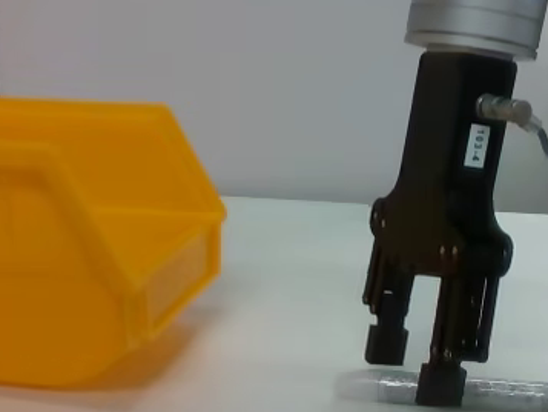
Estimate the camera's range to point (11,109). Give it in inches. 21.3
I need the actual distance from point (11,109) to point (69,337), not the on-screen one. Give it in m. 0.169
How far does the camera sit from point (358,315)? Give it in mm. 543
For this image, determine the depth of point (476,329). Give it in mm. 392
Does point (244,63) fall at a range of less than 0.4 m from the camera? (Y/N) N.
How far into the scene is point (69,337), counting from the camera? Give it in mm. 430
